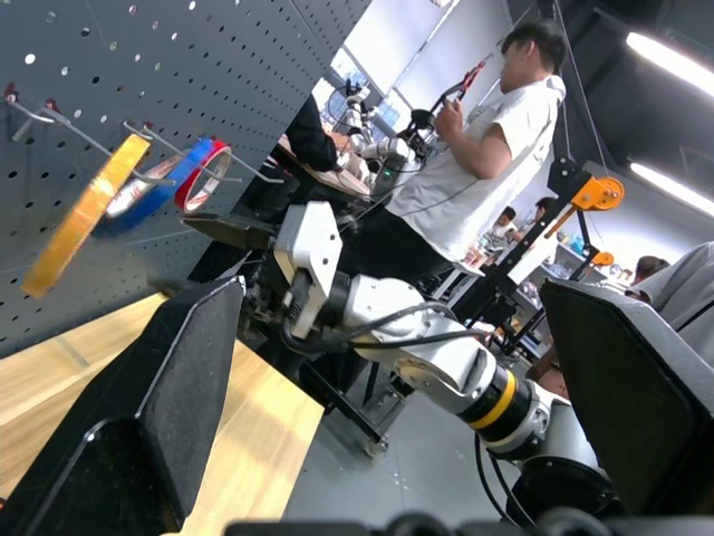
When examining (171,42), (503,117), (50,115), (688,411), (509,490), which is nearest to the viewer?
(688,411)

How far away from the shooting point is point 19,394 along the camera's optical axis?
355 mm

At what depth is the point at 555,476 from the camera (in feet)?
1.143

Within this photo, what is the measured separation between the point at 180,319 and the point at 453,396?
0.307 meters

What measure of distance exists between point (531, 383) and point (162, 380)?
14.85 inches

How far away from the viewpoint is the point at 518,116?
1120 millimetres

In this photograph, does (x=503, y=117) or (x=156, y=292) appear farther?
(x=503, y=117)

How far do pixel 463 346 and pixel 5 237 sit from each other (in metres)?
0.334

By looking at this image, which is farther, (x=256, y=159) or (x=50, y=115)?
(x=256, y=159)

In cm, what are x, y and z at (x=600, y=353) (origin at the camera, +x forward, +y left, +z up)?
(8.3, -4.6, -1.6)

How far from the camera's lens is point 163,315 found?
0.252 feet

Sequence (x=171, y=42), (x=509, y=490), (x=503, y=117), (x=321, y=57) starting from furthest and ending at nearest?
(x=503, y=117) > (x=321, y=57) > (x=509, y=490) > (x=171, y=42)

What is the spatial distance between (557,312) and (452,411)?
279mm

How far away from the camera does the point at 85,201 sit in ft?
0.659

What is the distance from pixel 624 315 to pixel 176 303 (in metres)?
0.079

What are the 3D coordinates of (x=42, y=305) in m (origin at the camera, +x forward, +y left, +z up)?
(0.382, 0.276, -0.031)

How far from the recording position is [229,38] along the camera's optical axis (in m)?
0.380

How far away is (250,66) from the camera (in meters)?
0.448

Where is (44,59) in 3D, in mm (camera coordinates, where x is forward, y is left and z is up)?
(234, 169, 113)

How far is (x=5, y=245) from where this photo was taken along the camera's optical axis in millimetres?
290

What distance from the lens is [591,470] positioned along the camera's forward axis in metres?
0.332

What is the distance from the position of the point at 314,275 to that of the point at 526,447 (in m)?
0.227

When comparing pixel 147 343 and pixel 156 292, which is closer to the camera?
pixel 147 343
